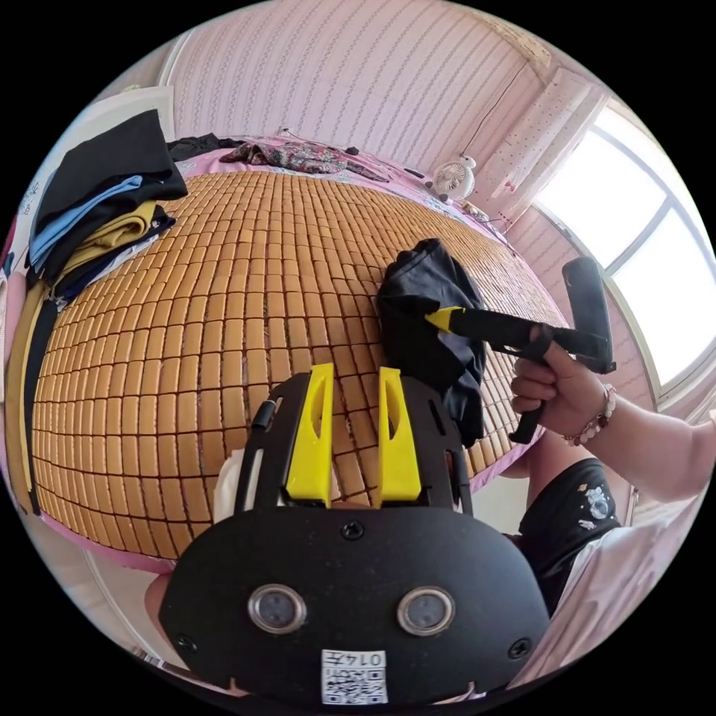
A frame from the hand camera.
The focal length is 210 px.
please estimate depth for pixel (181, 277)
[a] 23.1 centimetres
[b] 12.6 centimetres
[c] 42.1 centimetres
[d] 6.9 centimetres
[a]
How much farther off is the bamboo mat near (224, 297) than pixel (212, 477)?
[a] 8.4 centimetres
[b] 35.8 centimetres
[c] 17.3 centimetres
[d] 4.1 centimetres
[a]
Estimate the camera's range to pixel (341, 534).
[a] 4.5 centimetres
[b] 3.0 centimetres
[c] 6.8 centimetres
[a]
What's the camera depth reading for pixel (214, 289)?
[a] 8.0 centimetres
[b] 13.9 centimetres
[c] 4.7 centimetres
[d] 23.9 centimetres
[d]
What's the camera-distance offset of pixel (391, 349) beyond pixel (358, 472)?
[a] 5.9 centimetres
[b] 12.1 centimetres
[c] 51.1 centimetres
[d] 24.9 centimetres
[a]
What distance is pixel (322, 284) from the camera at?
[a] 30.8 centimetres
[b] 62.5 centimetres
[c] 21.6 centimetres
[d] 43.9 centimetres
[a]
